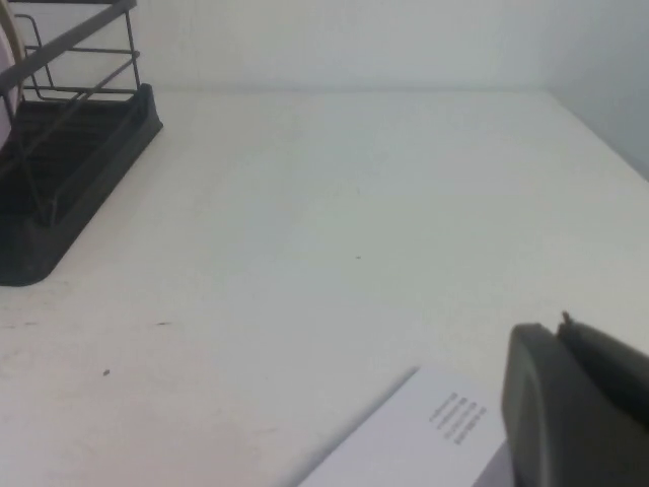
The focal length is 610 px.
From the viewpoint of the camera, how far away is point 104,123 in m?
0.576

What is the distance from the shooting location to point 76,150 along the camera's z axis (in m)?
0.521

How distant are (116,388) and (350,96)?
0.501 meters

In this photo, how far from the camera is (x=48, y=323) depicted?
0.374m

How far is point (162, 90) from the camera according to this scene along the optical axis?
750mm

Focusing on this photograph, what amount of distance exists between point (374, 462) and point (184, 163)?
37.2cm

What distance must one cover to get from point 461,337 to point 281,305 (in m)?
0.112

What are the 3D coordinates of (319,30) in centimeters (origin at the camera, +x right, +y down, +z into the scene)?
(0.4, -25.4, 71.1)

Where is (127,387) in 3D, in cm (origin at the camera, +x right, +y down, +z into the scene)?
(-10.1, 7.3, 32.8)

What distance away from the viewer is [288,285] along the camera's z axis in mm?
406

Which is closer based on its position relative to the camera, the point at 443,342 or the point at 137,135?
the point at 443,342

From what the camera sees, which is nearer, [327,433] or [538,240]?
[327,433]

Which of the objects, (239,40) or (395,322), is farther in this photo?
(239,40)

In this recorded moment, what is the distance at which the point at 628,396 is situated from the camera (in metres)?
0.088

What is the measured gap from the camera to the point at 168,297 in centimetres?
39.5

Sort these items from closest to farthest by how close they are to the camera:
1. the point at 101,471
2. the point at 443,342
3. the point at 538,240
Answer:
1. the point at 101,471
2. the point at 443,342
3. the point at 538,240

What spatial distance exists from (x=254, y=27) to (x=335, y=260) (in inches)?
15.41

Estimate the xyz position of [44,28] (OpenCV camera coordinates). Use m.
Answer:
(-0.298, -0.243, 0.676)

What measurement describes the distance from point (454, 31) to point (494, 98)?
9.0 cm

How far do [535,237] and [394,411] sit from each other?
0.214 metres

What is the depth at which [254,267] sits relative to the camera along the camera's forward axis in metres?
0.425

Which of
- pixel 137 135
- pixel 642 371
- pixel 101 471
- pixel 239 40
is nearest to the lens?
pixel 642 371

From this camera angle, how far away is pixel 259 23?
2.316 feet
